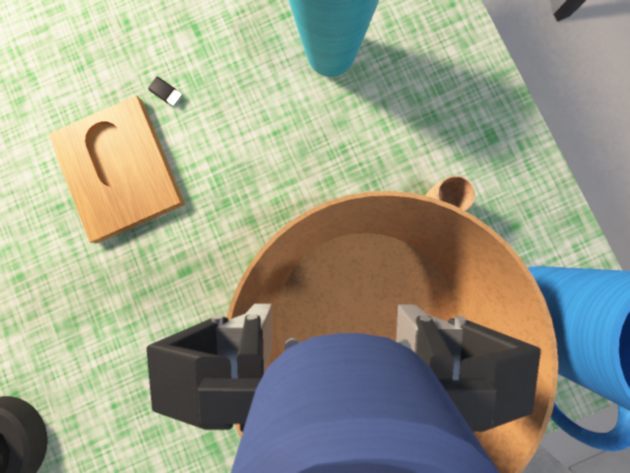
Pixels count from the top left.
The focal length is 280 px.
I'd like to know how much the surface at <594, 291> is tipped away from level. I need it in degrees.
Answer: About 90 degrees
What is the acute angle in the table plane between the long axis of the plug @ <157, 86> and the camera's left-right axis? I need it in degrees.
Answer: About 35 degrees
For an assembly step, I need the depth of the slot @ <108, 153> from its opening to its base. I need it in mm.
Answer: About 6 mm
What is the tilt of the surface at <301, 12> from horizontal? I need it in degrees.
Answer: About 82 degrees
